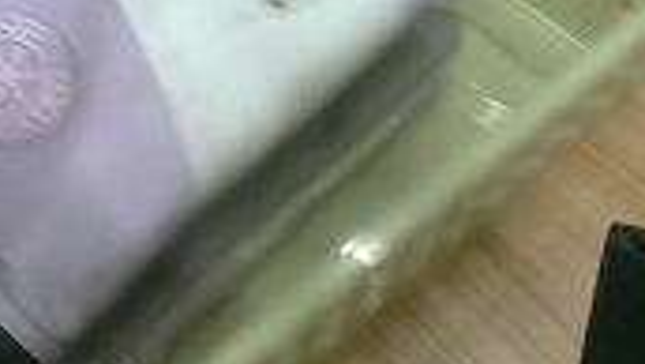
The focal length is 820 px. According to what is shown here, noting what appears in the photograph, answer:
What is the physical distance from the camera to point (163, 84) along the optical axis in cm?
18.2

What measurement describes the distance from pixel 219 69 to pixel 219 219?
0.04 metres

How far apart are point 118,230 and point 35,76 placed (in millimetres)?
40

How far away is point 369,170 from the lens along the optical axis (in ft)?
0.81

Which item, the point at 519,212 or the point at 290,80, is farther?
the point at 519,212

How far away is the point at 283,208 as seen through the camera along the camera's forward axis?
21.3cm

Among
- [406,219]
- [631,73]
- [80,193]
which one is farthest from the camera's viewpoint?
[631,73]

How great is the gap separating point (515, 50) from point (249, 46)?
0.11m

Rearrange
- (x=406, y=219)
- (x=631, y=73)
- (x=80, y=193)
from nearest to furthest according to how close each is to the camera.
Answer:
(x=406, y=219)
(x=80, y=193)
(x=631, y=73)

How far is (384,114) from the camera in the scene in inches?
8.84

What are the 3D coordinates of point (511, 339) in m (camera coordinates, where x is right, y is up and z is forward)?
(0.049, -0.042, 0.225)

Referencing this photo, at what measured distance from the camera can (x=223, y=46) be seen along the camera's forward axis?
0.605ft

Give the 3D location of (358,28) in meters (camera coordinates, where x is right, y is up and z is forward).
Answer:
(0.007, 0.035, 0.193)

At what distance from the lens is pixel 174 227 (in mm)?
172

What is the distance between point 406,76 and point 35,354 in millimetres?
122

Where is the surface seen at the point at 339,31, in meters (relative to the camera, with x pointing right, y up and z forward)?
(0.003, 0.034, 0.191)

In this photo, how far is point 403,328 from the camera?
225 mm

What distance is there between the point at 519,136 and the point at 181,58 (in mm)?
74

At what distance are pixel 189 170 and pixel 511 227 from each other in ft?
0.35

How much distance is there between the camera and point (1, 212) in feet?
0.55

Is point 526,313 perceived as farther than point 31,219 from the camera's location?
Yes

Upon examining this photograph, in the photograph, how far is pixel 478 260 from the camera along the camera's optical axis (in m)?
0.24

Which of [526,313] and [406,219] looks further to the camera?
[526,313]
